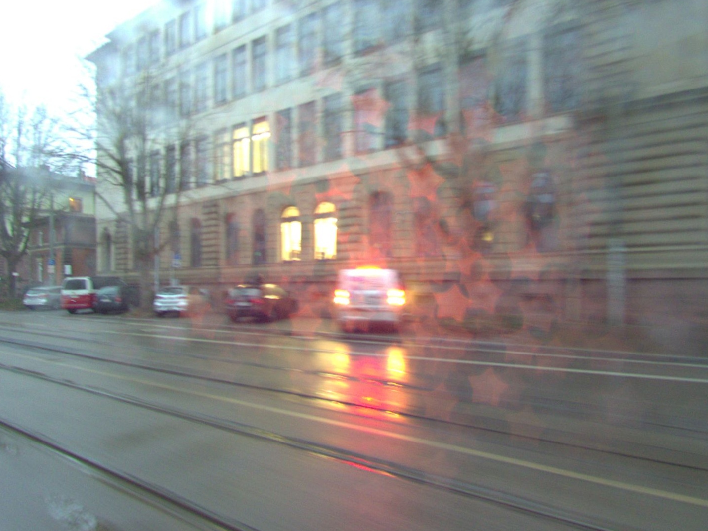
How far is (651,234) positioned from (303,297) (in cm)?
1447

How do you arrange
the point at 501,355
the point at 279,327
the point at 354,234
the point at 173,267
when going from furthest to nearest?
the point at 173,267 → the point at 354,234 → the point at 279,327 → the point at 501,355

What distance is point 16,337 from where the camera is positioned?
1527cm

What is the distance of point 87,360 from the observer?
33.6 ft

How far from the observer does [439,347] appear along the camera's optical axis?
13129mm

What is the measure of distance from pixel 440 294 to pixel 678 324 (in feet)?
25.4

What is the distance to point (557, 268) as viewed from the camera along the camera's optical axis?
59.7ft

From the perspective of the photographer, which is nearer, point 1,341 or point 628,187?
point 1,341

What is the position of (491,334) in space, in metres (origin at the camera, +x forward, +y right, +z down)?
(13.25, 3.55, 1.75)

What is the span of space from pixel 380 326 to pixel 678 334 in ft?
29.0

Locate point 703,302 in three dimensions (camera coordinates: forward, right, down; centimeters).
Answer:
(1547, 1014, 105)

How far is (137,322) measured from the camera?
22085 mm

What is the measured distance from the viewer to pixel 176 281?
100ft

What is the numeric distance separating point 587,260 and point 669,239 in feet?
7.63

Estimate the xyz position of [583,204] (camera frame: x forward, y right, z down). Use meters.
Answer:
(17.59, 7.68, -2.01)

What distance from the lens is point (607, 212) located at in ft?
55.5

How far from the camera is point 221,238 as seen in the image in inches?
1121

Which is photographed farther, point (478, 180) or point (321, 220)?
point (321, 220)

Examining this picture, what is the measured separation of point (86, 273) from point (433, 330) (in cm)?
3740

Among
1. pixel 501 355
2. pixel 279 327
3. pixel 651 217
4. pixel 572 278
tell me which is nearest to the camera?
pixel 501 355

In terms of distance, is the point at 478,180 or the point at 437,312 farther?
the point at 437,312

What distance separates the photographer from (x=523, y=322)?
15.9 m

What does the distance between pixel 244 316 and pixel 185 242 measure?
14.1 meters
